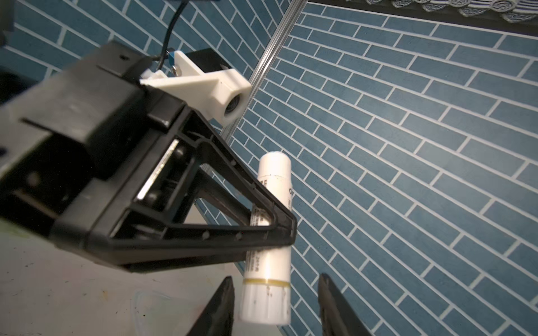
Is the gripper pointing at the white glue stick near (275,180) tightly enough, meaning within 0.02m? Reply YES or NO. NO.
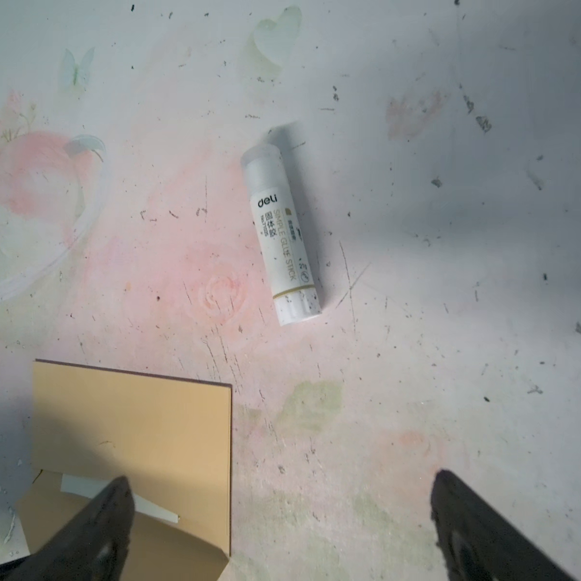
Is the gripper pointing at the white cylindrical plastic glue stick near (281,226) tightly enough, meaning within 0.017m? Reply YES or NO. NO.
